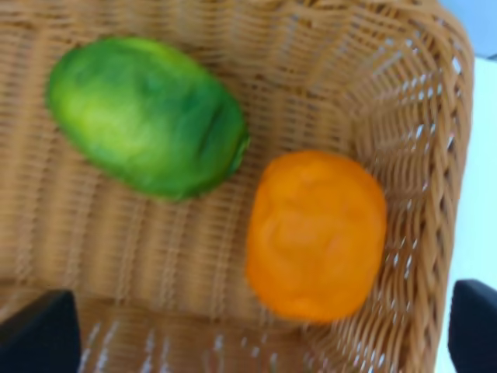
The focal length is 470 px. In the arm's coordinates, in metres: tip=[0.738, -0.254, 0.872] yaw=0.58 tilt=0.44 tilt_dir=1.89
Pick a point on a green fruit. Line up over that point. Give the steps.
Green fruit: pixel (148, 117)
Where the gripper would land: (227, 255)
Error right in the picture ≈ -0.035 m
Error up in the picture ≈ 0.063 m
Picture right, in the arm's axes = (cos(yaw), sin(yaw)) = (cos(0.58), sin(0.58)) = (0.836, 0.548)
Picture up, in the arm's axes = (-sin(yaw), cos(yaw)) = (-0.548, 0.836)
Move = error right × picture right + error up × picture up = -0.035 × (0.836, 0.548) + 0.063 × (-0.548, 0.836) = (-0.064, 0.033) m
Target = tip + move = (0.738, -0.254) + (-0.064, 0.033) = (0.674, -0.221) m
Distance to move = √((-0.064)² + 0.033²) = 0.072 m
Already lined up (within 0.02 m)? 0.072 ≥ 0.02, so no
